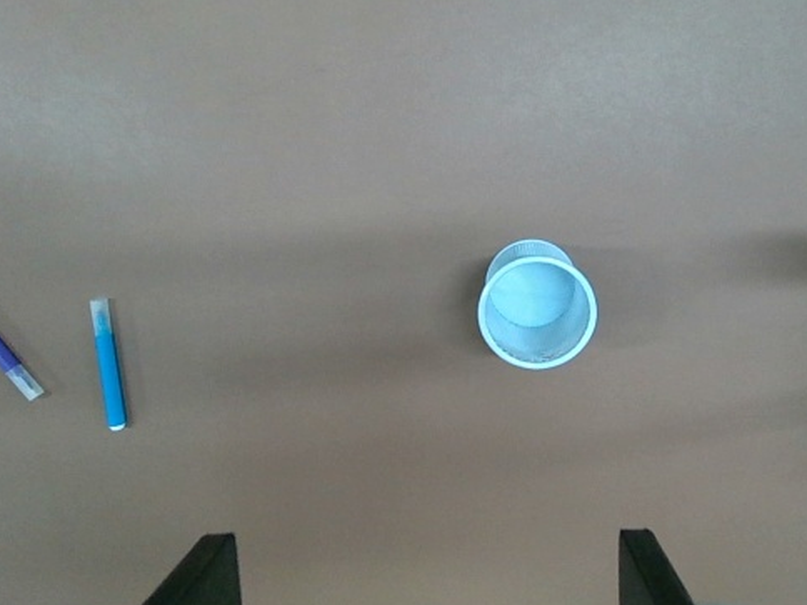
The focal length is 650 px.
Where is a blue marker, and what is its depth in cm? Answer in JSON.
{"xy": [109, 364], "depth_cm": 61.5}
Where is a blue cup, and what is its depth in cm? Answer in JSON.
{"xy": [537, 309], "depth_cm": 57.7}
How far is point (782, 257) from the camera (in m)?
0.563
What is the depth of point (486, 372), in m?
0.606
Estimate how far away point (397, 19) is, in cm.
53.3
